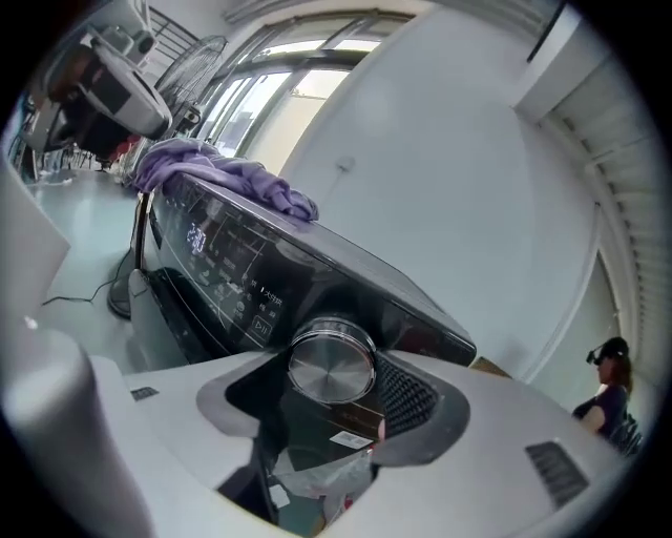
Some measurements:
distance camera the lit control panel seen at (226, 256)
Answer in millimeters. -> around 106 millimeters
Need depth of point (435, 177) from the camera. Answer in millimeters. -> around 659 millimeters
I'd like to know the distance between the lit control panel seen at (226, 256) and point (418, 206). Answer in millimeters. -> around 841 millimeters
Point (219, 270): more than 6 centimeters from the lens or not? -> yep
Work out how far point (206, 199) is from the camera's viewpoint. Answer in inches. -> around 4.3 inches
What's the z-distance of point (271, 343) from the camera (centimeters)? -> around 10.2 centimeters
